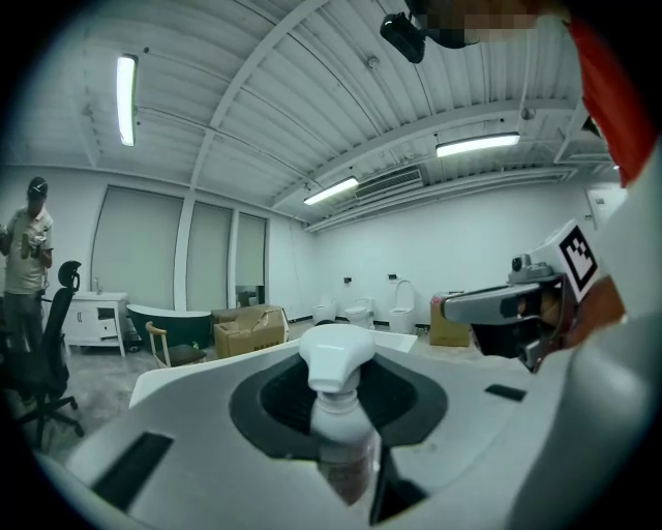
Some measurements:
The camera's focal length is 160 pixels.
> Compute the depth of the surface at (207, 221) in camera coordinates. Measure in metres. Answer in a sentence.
Judging by eye, the surface at (207, 221) is 2.52 m from the camera.
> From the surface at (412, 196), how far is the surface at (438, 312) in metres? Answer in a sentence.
The distance from the surface at (412, 196) to the surface at (438, 312) is 2.06 m.
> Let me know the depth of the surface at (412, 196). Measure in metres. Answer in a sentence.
The camera is separated from the surface at (412, 196) by 2.59 m.
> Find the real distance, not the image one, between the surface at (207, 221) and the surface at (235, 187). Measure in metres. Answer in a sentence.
The 3D distance between the surface at (207, 221) and the surface at (235, 187) comes to 0.87 m.
